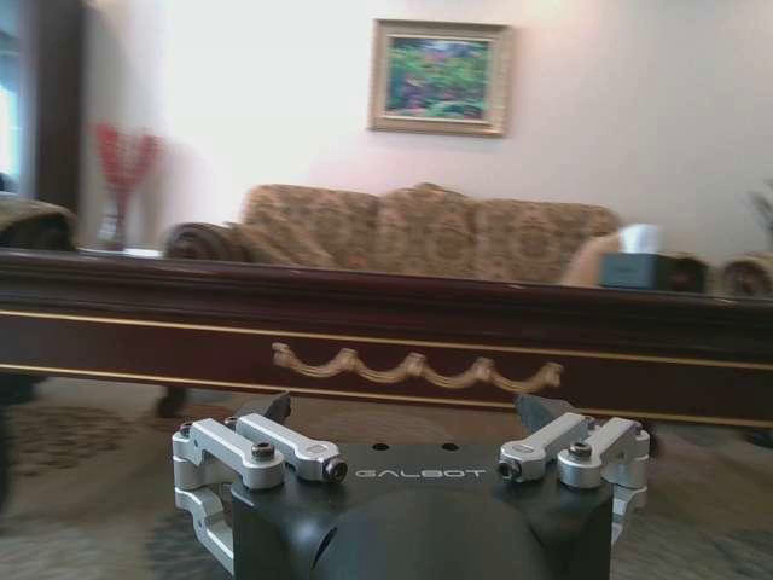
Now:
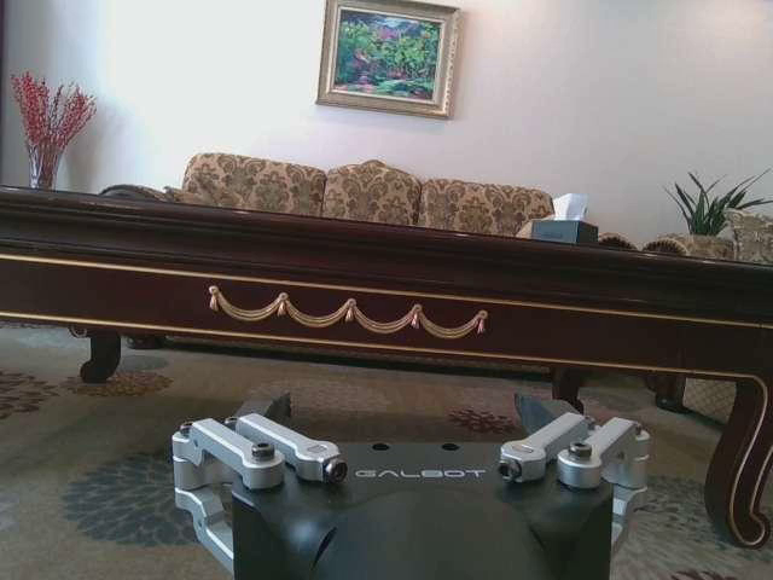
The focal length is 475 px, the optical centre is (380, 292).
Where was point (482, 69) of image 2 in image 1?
[535, 85]
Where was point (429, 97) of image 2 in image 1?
[482, 116]
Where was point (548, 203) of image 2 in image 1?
[611, 220]
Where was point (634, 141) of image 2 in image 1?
[704, 149]
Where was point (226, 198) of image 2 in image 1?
[284, 230]
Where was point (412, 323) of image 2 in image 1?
[479, 377]
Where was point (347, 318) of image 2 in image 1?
[414, 373]
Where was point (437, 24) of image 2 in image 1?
[487, 44]
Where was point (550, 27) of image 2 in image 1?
[606, 36]
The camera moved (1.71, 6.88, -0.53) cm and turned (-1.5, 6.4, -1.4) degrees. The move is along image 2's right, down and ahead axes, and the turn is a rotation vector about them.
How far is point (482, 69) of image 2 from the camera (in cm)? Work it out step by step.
In image 1: (535, 85)
Lens distortion: small
With the camera's turn undone = (535, 85) rotated by (1.5, -6.4, 1.4) degrees = (485, 80)
Disparity in y = 80 - 69 = 11 px
Pixels from centre = 80 - 292 = -212 px
Depth = (focal length × move down - pixels from centre × move ahead) / disparity = (475 × 6.88 - (-212) × (-0.53)) / 11 = (3268 - 112.36) / 11 = 3155.64 / 11 = 286.9 cm
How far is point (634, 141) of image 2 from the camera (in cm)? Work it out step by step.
In image 1: (704, 149)
Lens distortion: small
With the camera's turn undone = (704, 149) rotated by (1.5, -6.4, 1.4) degrees = (637, 152)
Disparity in y = 152 - 141 = 11 px
Pixels from centre = 152 - 292 = -140 px
Depth = (focal length × move down - pixels from centre × move ahead) / disparity = (475 × 6.88 - (-140) × (-0.53)) / 11 = (3268 - 74.2) / 11 = 3193.8 / 11 = 290.3 cm
